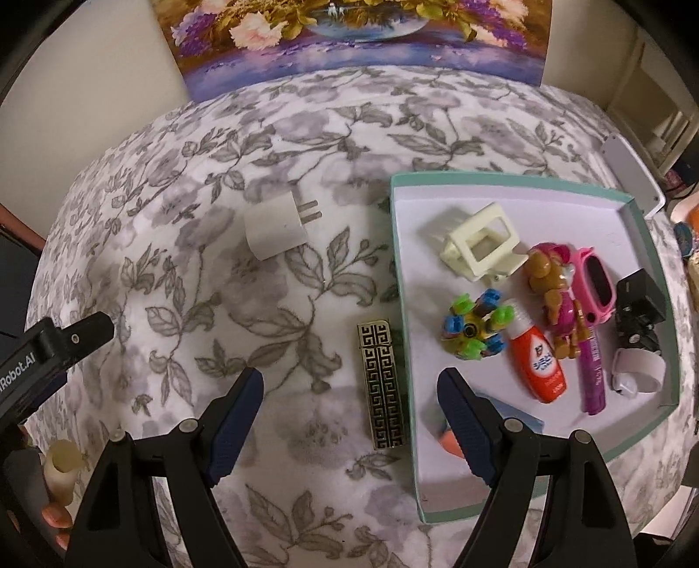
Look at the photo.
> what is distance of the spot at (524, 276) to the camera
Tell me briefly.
Depth: 17.0 cm.
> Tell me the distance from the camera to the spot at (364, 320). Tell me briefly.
Looks like 18.0 cm.
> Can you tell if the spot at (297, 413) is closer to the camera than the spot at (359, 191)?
yes
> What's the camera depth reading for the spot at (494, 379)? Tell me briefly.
About 15.4 cm from the camera.
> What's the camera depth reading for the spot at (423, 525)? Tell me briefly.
The camera is 13.1 cm from the spot at (423, 525).
